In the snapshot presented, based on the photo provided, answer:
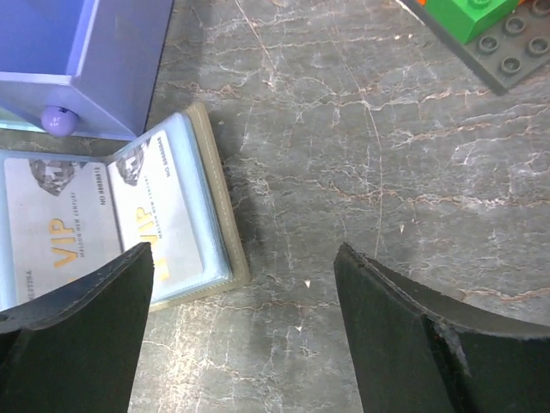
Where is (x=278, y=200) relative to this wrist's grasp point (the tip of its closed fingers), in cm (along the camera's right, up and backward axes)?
(1.4, 2.0, -6.4)

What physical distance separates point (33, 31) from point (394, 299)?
252mm

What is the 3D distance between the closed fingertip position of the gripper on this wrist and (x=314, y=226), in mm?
67

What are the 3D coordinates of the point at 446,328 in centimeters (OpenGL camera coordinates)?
(3.1, -2.2, -7.0)

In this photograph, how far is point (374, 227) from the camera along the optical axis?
20.2cm

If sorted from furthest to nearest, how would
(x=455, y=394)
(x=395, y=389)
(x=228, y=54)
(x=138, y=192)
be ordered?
(x=228, y=54) > (x=138, y=192) > (x=395, y=389) > (x=455, y=394)

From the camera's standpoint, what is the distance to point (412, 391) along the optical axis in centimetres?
8.3

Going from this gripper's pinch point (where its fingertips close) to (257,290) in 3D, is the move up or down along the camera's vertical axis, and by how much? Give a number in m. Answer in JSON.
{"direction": "down", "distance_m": 0.029}

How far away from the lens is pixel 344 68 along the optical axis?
0.732 feet

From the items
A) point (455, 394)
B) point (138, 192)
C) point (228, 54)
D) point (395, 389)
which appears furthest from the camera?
point (228, 54)

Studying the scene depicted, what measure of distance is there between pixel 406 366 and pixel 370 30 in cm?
20.0

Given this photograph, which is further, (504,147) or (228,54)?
(228,54)

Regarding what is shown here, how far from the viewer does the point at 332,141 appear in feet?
0.707

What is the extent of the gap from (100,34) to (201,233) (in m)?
0.111

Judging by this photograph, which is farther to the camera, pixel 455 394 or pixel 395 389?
pixel 395 389

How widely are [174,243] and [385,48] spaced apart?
0.540 ft

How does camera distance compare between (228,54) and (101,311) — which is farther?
(228,54)

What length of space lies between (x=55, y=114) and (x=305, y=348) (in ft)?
0.610

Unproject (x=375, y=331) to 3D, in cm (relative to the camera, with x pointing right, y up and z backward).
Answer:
(2.8, -3.5, -10.5)

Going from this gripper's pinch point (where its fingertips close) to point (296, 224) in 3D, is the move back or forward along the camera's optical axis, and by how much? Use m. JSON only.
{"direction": "forward", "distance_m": 0.060}

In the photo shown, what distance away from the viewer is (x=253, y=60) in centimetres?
23.4

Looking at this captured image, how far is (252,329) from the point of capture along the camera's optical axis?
0.201 m

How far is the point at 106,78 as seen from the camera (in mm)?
187

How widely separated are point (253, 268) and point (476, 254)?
114 mm

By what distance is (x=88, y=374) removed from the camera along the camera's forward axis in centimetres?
8.4

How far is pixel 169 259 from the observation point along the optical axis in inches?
7.72

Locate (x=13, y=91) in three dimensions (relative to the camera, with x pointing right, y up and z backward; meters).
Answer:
(-0.133, 0.058, -0.178)
